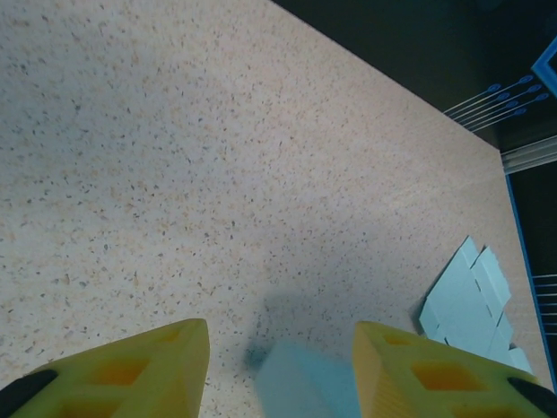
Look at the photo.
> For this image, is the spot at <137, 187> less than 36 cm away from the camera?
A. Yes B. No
A
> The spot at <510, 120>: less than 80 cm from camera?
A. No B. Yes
B
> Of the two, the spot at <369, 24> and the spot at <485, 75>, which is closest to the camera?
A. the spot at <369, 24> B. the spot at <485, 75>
A
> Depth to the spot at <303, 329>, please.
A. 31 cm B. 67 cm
A
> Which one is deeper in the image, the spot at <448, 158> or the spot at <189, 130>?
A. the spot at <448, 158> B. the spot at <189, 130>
A
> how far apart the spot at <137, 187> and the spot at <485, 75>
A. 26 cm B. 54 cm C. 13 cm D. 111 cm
B
